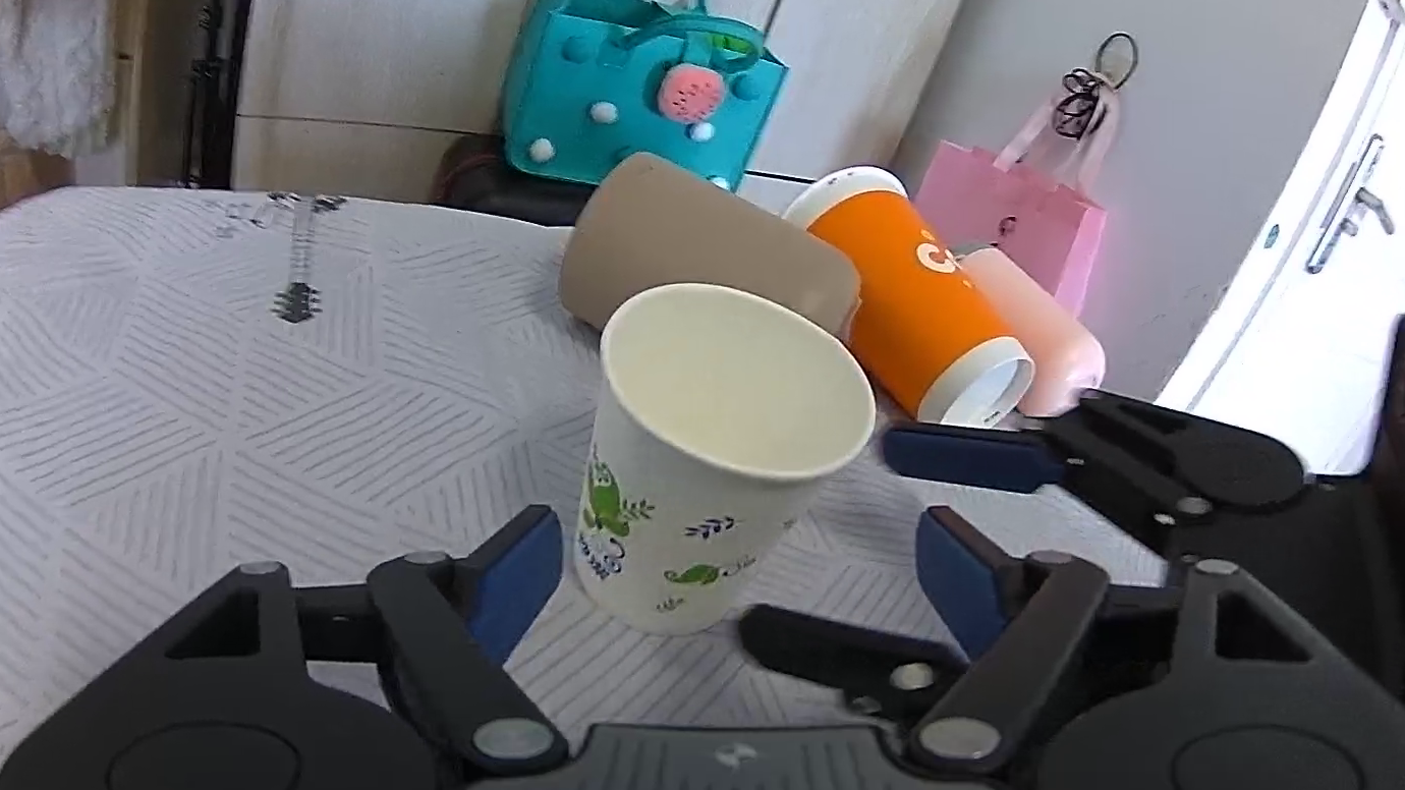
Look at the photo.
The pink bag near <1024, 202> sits 96.8 cm from the camera.
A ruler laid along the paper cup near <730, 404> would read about 9.3 cm.
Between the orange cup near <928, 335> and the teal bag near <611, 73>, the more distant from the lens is the teal bag.
